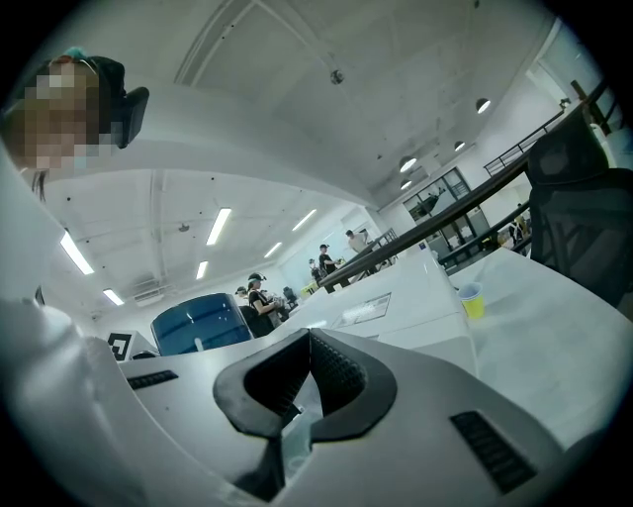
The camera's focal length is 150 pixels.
Work out how far pixel 422,279 is from the camera's viewpoint. Reply in plain English.
Answer:
Depth: 0.18 m.
Tell me the distance between the camera and pixel 305,177. Reply in plain English.
Answer:
1.65 m, roughly.
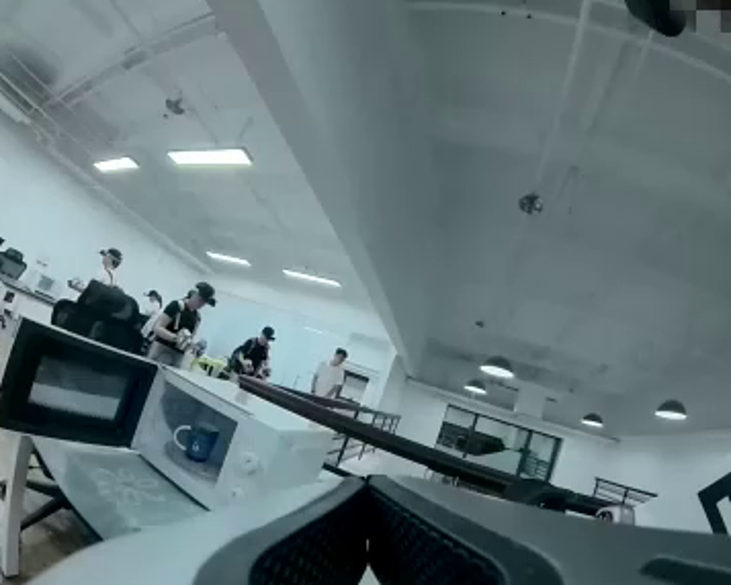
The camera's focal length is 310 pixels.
Work out how far the pale-covered table at 119,500 is from the camera's viewpoint. Reply in plain English.
Answer:
Depth: 0.40 m.
Tell me the distance between the camera and the white microwave at 256,442. Reply in plain English.
Answer:
0.51 m, roughly.
